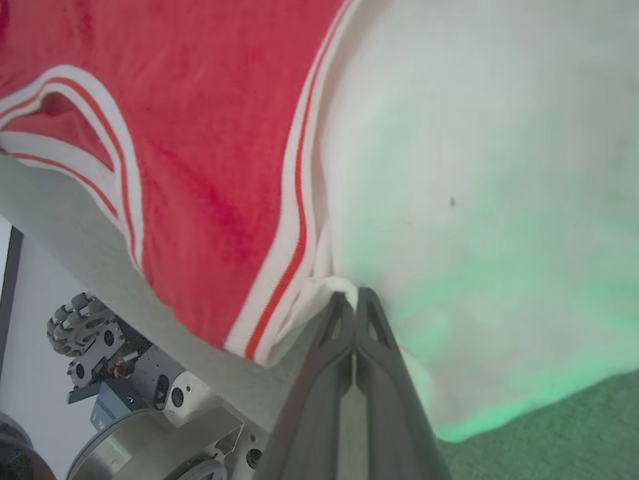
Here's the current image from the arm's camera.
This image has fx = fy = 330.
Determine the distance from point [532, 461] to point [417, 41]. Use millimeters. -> 135mm.
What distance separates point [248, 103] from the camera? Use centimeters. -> 12.9cm.
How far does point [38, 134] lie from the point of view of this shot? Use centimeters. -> 18.7cm.
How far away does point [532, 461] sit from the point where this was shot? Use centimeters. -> 9.4cm.
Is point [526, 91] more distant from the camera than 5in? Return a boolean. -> False
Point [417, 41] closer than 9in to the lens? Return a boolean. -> True
